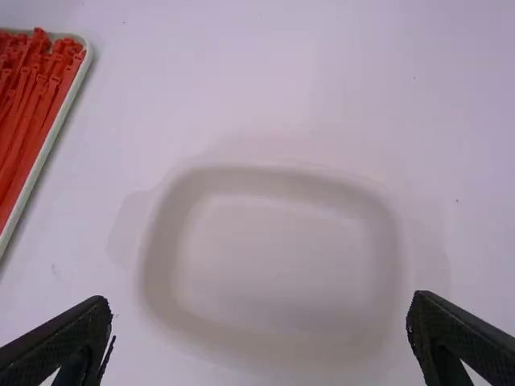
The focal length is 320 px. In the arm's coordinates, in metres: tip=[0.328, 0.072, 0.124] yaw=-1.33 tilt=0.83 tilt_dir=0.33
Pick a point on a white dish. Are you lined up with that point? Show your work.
White dish: at (273, 179)
Where the gripper would land, going straight down: (282, 316)
Offset right in the picture: about -0.002 m
Offset up in the picture: about 0.105 m
Picture right, in the arm's axes = (cos(yaw), sin(yaw)) = (cos(-1.33), sin(-1.33)) = (0.238, -0.971)
Picture up, in the arm's axes = (-sin(yaw), cos(yaw)) = (0.971, 0.238)
Move = offset right * picture right + offset up * picture up = -0.002 * (0.238, -0.971) + 0.105 * (0.971, 0.238) = (0.101, 0.027) m
Target = tip + move = (0.328, 0.072) + (0.101, 0.027) = (0.429, 0.099) m
Length of the move = sqrt(0.101^2 + 0.027^2) = 0.105 m
Lined up (within 0.02 m)? 0.105 >= 0.02, so no
